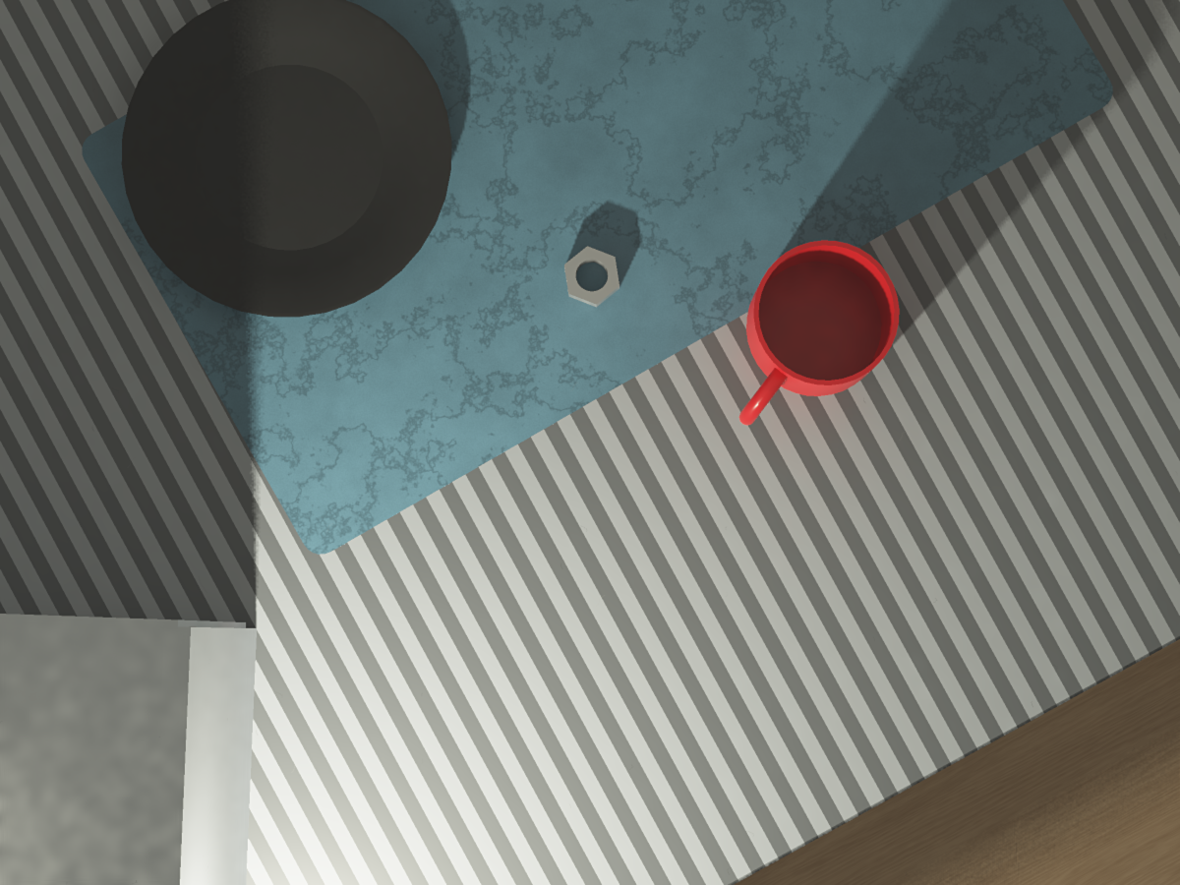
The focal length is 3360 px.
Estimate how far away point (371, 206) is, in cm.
211.1
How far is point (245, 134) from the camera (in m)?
2.114
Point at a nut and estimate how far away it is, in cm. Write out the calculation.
Position in the image: (591, 258)
Opposite edges: (587, 246), (596, 306)
Size in the image = sqrt((596 - 587)^2 + (306 - 246)^2) = 61 px
Physical size: about 3.8 cm
Distance = focal length * physical size / size in the image = 3360 * 3.8 / 61 = 209.3 cm
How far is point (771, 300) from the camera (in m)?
2.108
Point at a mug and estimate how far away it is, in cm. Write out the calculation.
Position in the image: (819, 322)
Opposite edges: (817, 395), (828, 241)
Size in the image = sqrt((828 - 817)^2 + (395 - 241)^2) = 154 px
Physical size: about 9.4 cm
Distance = focal length * physical size / size in the image = 3360 * 9.4 / 154 = 205.1 cm
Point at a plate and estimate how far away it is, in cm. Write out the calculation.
Position in the image: (286, 154)
Opposite edges: (122, 158), (450, 158)
Size in the image = 450 - 122 = 328 px
Physical size: about 20.5 cm
Distance = focal length * physical size / size in the image = 3360 * 20.5 / 328 = 210.0 cm
